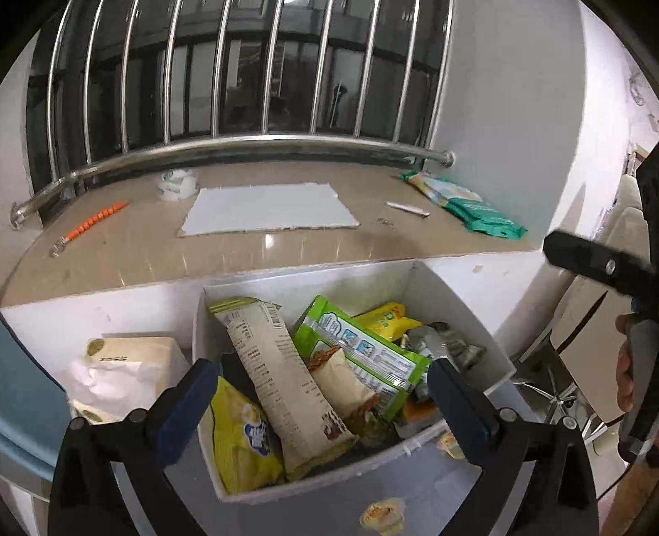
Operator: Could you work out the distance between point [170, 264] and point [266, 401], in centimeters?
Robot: 20.1 cm
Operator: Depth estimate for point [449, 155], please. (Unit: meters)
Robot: 0.748 m
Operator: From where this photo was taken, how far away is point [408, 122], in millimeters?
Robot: 765 mm
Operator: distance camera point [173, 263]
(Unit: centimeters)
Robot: 27.0 cm
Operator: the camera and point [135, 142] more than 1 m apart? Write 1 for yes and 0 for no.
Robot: 0
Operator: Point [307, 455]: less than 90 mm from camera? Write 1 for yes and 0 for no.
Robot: 0
